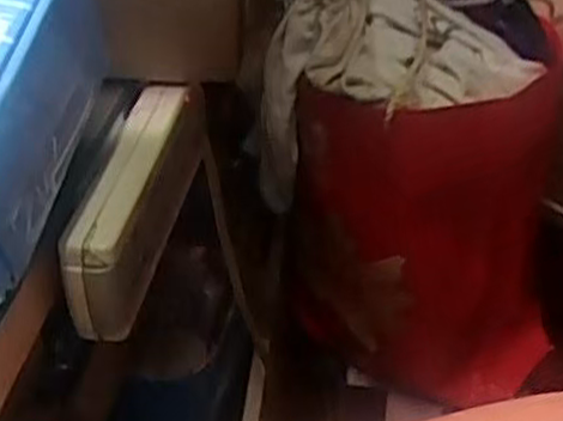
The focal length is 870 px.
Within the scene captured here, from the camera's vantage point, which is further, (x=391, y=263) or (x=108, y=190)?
(x=391, y=263)

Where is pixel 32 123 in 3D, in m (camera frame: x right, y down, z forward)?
(-0.099, -0.035, 0.359)

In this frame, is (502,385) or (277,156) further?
(502,385)

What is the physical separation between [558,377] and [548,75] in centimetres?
37.4

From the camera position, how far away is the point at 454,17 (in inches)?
30.62

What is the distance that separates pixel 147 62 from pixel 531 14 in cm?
33.9

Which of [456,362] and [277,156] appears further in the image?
[456,362]

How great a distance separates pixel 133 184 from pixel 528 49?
441mm

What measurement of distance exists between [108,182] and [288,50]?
0.375m

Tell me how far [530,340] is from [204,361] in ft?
1.234

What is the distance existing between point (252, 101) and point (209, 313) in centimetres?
20.2

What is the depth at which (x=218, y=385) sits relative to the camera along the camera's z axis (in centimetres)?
74.9

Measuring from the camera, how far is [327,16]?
2.476 ft

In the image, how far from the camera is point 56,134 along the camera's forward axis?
0.380 metres

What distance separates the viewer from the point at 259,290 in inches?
39.18

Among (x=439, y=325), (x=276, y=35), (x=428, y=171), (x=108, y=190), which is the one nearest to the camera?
(x=108, y=190)

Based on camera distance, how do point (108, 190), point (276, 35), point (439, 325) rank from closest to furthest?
point (108, 190)
point (276, 35)
point (439, 325)

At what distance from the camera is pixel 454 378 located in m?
0.907

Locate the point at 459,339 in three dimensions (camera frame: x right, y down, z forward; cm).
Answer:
(18.3, 13.3, 88.7)

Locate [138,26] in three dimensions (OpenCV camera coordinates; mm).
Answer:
(-96, -124, 600)

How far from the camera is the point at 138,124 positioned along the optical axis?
0.493 metres

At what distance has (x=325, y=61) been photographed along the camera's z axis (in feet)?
2.370

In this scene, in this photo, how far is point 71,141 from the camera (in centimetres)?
40.3
